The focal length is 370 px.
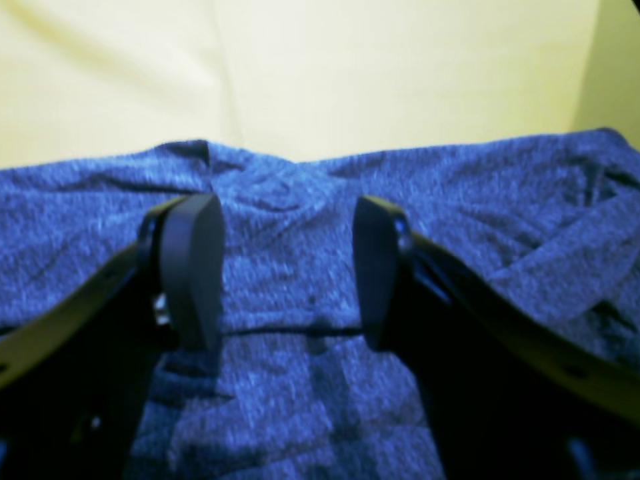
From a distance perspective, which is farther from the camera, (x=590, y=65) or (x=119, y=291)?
(x=590, y=65)

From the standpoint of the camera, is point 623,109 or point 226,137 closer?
point 226,137

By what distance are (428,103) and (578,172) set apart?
0.326 feet

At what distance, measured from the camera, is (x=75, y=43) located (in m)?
0.201

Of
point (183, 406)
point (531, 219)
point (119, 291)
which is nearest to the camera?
point (119, 291)

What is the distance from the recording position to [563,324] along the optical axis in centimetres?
21.1

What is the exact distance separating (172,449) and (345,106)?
0.203 metres

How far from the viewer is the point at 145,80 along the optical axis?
0.205 meters

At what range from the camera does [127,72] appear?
0.204m

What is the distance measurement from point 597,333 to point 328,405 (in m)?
0.163

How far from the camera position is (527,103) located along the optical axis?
262 mm

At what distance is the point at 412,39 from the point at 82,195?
230 mm

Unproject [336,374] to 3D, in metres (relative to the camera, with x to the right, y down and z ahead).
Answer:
(0.007, 0.062, 0.170)

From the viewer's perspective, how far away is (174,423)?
152 millimetres

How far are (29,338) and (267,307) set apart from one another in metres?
0.119

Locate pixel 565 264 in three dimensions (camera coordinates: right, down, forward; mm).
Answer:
(128, 13, 196)

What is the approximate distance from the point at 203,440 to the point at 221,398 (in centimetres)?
1.7

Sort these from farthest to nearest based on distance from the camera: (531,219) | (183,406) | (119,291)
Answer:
(531,219), (183,406), (119,291)

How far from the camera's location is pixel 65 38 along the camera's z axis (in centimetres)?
20.0

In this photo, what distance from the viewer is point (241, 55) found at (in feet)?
0.731

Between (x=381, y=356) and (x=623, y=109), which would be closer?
(x=381, y=356)

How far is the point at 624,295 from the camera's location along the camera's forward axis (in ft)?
0.705

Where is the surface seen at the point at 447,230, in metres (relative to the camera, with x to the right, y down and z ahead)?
(0.068, -0.005, 0.199)
